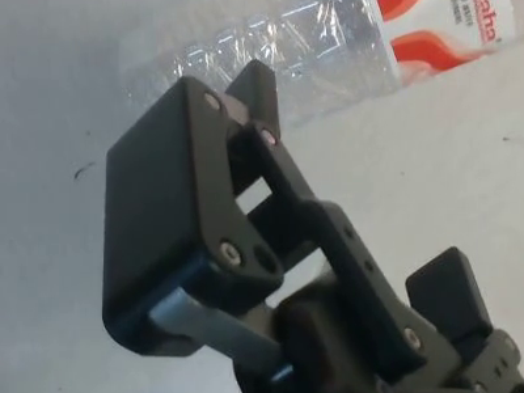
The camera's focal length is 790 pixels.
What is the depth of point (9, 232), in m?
0.459
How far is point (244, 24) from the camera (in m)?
0.366
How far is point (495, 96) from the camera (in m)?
0.404
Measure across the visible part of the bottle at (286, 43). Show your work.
Actual size ≈ 17.2 cm
Endpoints: (121, 43), (511, 43)
Size in pixels = 511 - 121 = 390 px
